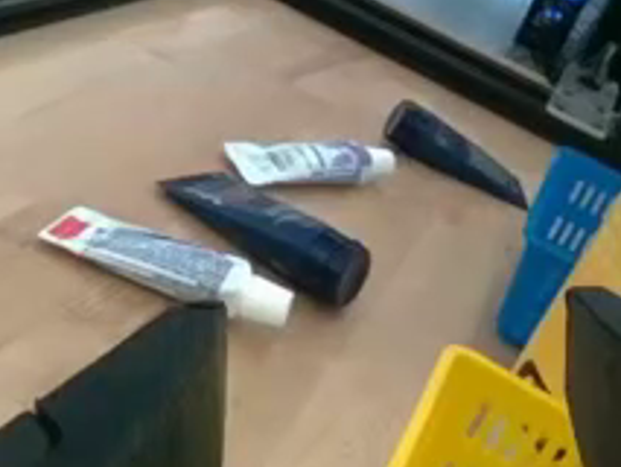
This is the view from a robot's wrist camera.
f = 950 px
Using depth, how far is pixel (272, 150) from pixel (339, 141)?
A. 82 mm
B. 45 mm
B.
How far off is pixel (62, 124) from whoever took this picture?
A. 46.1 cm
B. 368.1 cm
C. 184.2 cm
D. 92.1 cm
A.
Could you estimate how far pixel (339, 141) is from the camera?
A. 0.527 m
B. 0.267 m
A.
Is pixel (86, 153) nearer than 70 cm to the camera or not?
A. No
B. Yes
B.
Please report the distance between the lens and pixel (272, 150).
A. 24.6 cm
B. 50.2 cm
B.
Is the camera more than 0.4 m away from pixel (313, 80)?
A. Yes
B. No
A.
